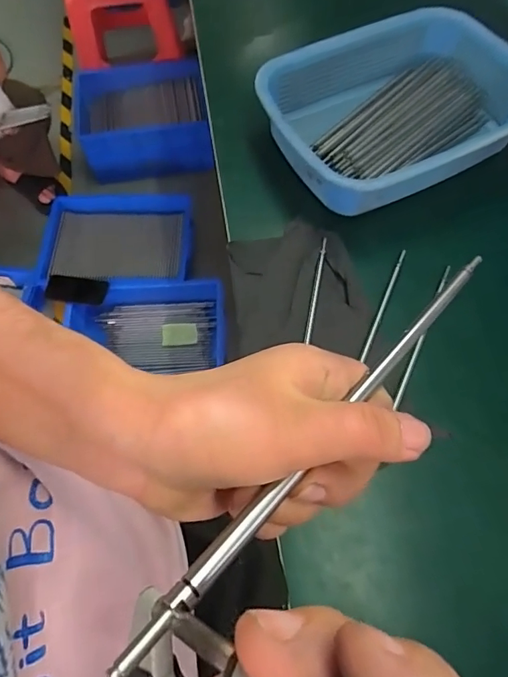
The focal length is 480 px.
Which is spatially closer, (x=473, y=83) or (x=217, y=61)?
(x=473, y=83)

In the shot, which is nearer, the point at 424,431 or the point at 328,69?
the point at 424,431

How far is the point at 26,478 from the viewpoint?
227 millimetres

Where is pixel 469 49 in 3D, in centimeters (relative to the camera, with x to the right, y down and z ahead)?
(29.1, -39.1, 61.7)

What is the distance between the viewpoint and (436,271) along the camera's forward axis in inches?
21.85

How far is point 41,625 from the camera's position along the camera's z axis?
0.224m

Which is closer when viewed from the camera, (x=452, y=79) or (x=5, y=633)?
(x=5, y=633)

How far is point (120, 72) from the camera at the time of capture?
1424 mm

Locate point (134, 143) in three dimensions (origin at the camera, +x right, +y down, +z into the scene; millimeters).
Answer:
(-342, -562, 1338)

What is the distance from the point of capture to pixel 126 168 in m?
1.449

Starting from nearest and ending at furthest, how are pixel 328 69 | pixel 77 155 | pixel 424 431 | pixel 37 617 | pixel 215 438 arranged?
pixel 215 438, pixel 424 431, pixel 37 617, pixel 328 69, pixel 77 155

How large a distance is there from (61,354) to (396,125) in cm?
57.3

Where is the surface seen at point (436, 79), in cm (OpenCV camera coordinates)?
(24.9, -35.5, 62.8)

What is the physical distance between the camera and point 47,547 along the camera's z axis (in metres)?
0.228

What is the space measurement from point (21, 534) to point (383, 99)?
64.1 centimetres

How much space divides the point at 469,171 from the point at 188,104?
43.77 inches

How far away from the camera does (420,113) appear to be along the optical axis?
617 mm

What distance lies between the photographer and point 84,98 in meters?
1.523

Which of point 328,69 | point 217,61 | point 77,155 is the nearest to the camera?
point 328,69

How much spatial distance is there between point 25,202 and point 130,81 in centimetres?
50.1

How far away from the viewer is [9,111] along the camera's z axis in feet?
3.395

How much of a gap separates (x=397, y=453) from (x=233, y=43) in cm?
86.6

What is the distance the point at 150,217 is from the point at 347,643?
1.424 metres
